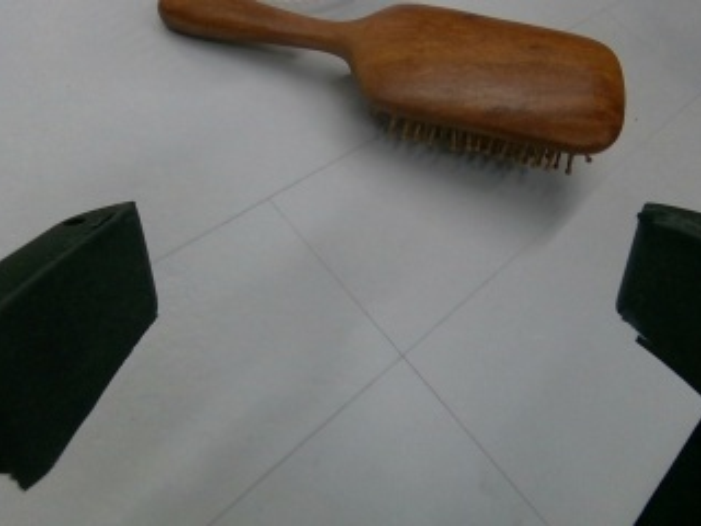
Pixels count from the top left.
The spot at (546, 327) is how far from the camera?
22 centimeters.

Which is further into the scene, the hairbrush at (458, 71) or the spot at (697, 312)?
The hairbrush at (458, 71).

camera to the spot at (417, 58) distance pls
22 centimeters.

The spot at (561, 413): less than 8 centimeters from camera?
No.

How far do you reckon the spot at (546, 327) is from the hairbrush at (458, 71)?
12 centimeters.

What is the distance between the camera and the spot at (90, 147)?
21 centimeters.

